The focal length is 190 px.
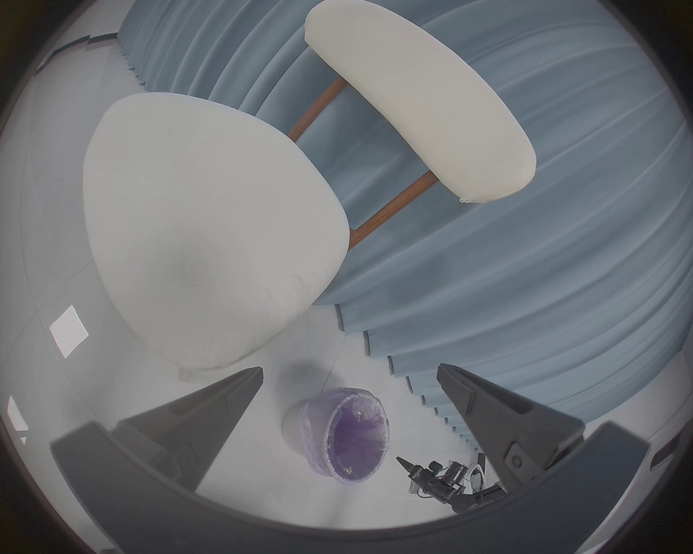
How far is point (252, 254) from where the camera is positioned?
16.4cm

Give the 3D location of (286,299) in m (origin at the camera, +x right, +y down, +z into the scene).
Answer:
(-0.058, 0.020, 0.174)

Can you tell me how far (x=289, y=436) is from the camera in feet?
1.474

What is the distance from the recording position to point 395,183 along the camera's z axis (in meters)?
0.423

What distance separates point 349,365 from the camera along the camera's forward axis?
759mm

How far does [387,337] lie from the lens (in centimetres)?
77.9

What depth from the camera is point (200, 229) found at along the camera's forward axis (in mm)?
133

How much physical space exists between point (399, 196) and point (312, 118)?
0.896 feet

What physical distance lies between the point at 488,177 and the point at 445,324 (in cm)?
55.3

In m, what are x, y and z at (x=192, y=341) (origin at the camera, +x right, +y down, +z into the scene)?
(-0.106, 0.043, 0.102)

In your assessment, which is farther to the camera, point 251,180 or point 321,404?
point 321,404

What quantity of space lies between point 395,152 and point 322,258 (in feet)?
1.030

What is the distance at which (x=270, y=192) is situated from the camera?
21.9cm

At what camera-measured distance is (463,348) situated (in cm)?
68.7

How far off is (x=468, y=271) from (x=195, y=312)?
0.579 meters

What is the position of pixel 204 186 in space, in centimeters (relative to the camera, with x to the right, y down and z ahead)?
(-14.5, -9.3, 14.9)

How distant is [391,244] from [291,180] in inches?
13.36

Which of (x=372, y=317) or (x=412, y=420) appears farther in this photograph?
(x=412, y=420)

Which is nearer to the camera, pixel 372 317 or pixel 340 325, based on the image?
pixel 372 317

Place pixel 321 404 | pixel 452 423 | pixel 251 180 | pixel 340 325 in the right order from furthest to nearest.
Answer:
pixel 452 423, pixel 340 325, pixel 321 404, pixel 251 180

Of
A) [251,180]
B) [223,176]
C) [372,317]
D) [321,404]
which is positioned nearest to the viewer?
[223,176]

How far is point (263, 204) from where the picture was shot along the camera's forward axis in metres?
0.202

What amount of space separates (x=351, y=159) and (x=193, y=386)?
2.437 ft
